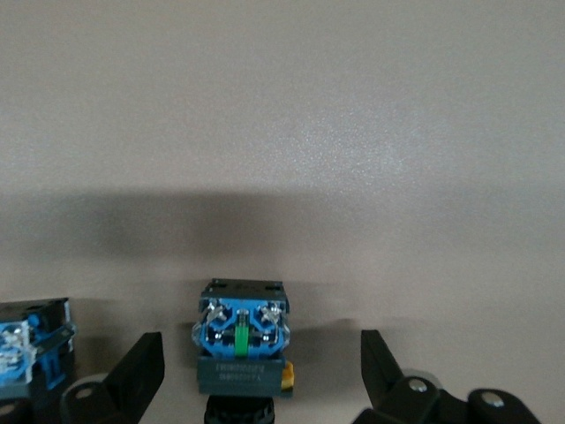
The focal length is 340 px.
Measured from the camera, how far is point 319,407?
16.9 centimetres

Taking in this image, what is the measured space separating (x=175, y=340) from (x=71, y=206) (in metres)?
0.080

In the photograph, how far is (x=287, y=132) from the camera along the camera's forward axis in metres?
0.157

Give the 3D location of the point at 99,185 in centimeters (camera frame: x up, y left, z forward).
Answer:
(1.3, 8.5, 15.6)

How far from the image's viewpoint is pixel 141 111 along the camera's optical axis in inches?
6.07

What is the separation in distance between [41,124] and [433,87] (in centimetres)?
18.0

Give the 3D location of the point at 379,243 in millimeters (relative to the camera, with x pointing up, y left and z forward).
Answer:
(-14, -45, 164)

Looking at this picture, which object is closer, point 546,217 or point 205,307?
point 205,307

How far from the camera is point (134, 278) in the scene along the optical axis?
0.160 metres

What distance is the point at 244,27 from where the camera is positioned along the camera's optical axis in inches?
6.01

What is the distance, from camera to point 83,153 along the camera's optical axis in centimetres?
15.5

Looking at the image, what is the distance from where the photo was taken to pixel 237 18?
0.152 meters

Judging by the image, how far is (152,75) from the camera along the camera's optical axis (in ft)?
0.502

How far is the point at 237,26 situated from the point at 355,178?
8.8 cm

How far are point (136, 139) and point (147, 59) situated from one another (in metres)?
0.036

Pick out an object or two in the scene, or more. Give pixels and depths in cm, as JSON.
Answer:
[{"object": "small blue-based button", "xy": [240, 339], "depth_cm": 13.6}]
